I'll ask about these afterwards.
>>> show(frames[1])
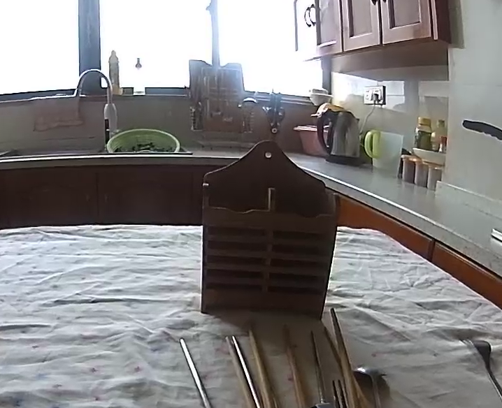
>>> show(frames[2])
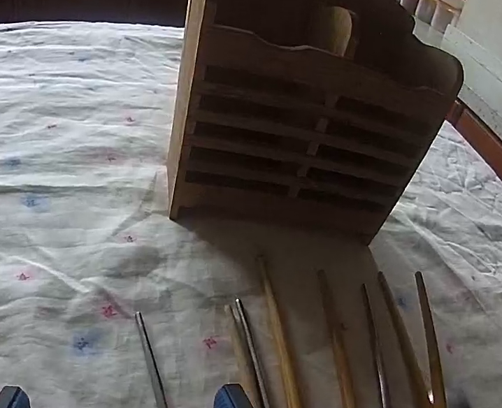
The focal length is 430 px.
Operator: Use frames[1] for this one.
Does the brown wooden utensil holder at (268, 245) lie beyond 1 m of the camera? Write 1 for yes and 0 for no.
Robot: 0
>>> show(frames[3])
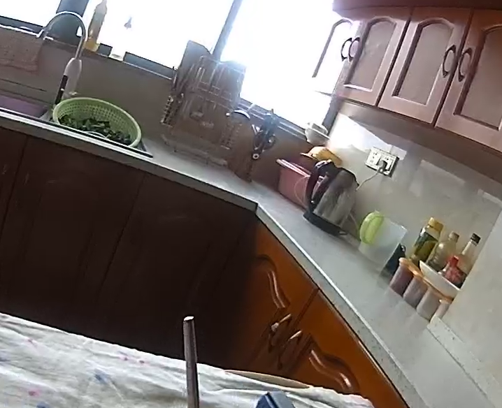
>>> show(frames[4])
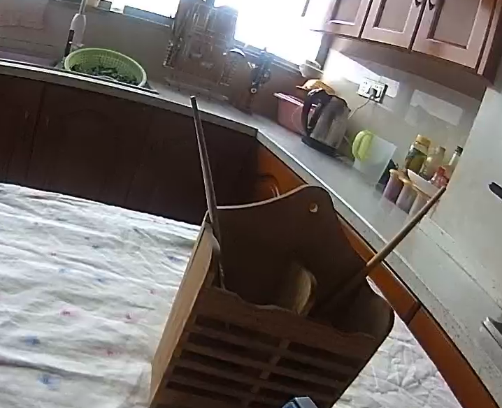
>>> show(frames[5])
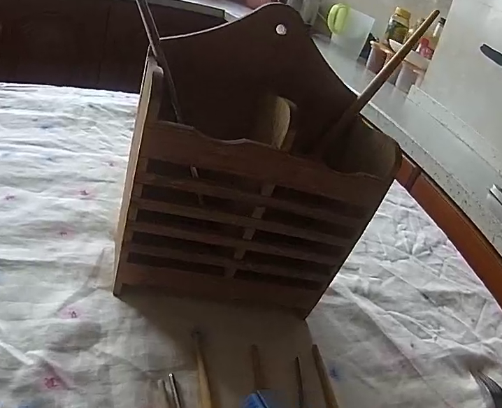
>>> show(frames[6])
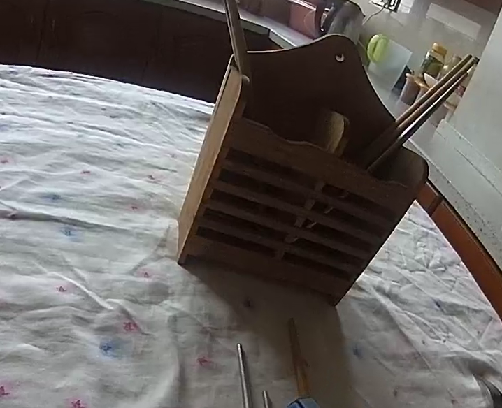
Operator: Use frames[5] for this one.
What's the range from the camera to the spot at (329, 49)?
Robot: 1.26 m
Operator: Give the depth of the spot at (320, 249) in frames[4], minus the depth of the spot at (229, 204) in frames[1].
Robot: -0.17 m
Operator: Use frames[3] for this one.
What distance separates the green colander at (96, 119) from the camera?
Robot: 1.43 m
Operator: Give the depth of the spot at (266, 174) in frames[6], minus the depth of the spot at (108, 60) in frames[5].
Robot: -0.99 m
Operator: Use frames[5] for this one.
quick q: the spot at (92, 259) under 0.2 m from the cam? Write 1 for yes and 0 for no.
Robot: 0
